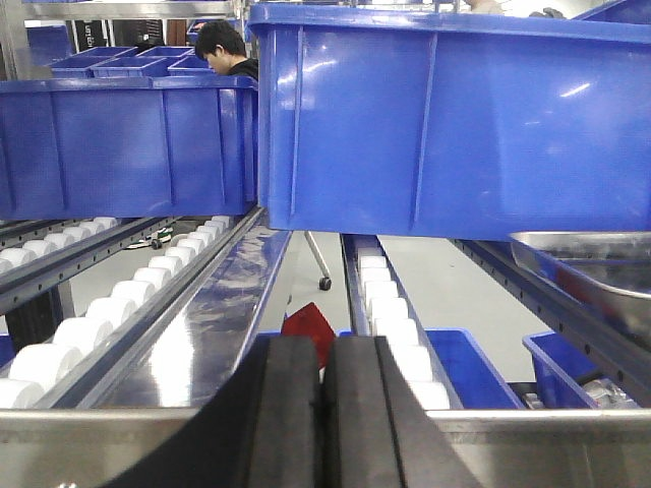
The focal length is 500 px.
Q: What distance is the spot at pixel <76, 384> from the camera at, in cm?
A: Roughly 25.2 cm from the viewpoint.
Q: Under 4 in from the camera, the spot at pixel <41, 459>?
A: No
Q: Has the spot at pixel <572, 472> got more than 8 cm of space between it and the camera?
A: Yes
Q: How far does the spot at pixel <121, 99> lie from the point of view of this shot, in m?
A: That's 0.607 m.
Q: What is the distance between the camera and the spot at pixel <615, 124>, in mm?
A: 406 mm.
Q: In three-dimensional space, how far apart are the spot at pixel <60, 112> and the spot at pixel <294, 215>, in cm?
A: Roughly 36.5 cm in a straight line.
